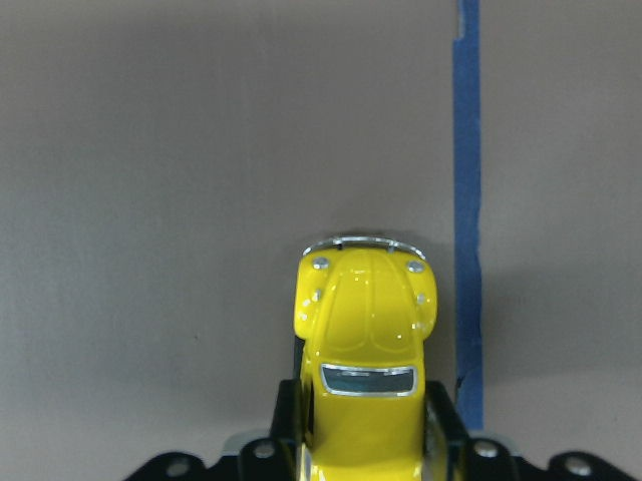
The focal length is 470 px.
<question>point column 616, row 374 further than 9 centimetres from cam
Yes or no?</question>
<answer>yes</answer>
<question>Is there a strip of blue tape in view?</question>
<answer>Yes, there is.</answer>
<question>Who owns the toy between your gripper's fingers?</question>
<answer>I can't tell from the photo.</answer>
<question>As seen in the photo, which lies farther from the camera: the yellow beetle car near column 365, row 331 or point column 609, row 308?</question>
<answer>point column 609, row 308</answer>
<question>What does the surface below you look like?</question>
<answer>It is a plain, smooth, greyish surface.</answer>
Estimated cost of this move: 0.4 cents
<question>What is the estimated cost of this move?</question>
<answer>The estimated cost of this move is 0.4 cents.</answer>
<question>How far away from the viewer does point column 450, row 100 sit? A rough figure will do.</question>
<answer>17 centimetres</answer>
